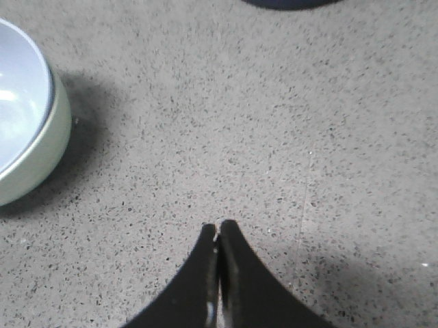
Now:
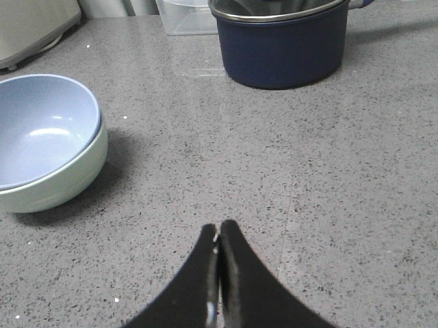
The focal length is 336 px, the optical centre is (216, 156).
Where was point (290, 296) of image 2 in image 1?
on the gripper
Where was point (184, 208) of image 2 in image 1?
[176, 198]
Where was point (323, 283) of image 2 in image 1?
[344, 306]
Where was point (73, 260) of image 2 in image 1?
[50, 266]
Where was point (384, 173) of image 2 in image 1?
[425, 151]
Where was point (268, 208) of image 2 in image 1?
[279, 200]
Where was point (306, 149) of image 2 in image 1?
[327, 110]
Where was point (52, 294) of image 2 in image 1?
[31, 310]
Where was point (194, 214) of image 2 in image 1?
[189, 206]
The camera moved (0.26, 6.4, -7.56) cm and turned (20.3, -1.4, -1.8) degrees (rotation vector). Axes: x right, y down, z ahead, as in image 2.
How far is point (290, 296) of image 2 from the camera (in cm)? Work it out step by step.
Same point in image 1: it moves with the camera, so can't triangulate
Depth: about 7.0 cm
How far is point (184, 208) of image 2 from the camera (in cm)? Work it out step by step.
Same point in image 1: (176, 198)
Lens distortion: small
Corrected for the turn = (176, 198) rotated by (-20.3, 1.4, 1.8) degrees = (177, 329)
Parallax in y = 329 - 208 = 121 px
Pixels from centre = 329 - 156 = 173 px
Depth = (focal length * move down - pixels from centre * move ahead) / parallax = (336 * 6.4 - 173 * (-7.56)) / 121 = (2150.4 - (-1307.88)) / 121 = 3458.28 / 121 = 28.6 cm
